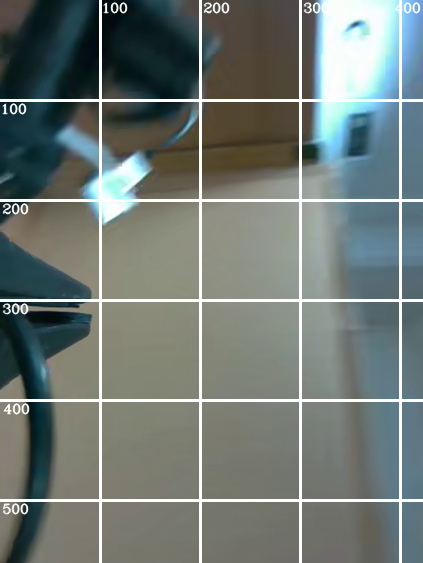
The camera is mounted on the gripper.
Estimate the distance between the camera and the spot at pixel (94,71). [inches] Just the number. 11.8
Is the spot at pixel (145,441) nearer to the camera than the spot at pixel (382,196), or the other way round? spot at pixel (145,441)
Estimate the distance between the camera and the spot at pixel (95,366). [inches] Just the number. 27.2
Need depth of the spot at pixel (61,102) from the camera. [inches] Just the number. 11.6
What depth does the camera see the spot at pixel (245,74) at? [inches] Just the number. 34.6
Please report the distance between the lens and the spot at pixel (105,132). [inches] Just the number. 39.3
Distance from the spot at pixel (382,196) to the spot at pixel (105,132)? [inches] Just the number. 77.4
